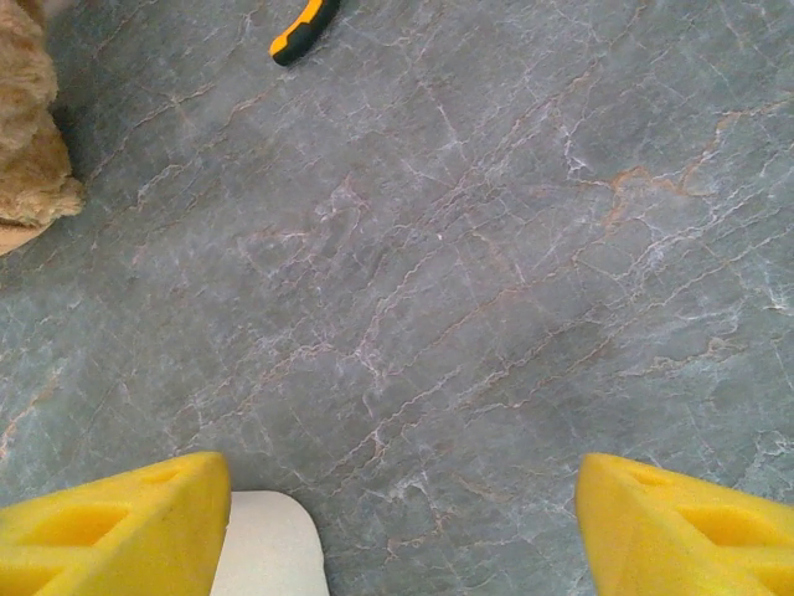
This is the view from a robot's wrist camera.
Would you say the brown stuffed toy is less than 70 centimeters from the gripper's fingertips?
(1) No
(2) Yes
Answer: (2)
